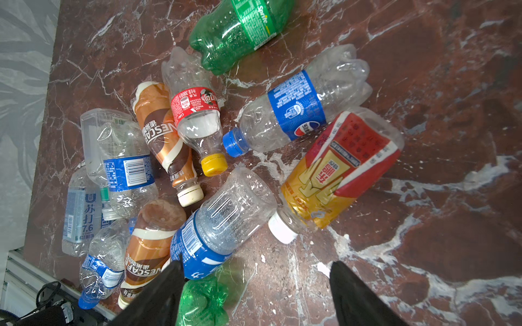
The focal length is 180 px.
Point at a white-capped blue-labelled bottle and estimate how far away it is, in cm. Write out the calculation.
Position in the image: (232, 214)
Endpoints: (200, 207), (241, 244)
Size in the image = √((241 − 200)² + (244 − 207)²) = 55 px
Actual size ≈ 5.7 cm
Depth = focal length × actual size / size in the image = 180 × 5.7 / 55 = 18.7 cm
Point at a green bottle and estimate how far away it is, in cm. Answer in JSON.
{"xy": [229, 33], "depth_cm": 21.0}
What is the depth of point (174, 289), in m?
0.083
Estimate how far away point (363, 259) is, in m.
0.186
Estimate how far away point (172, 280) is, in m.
0.082
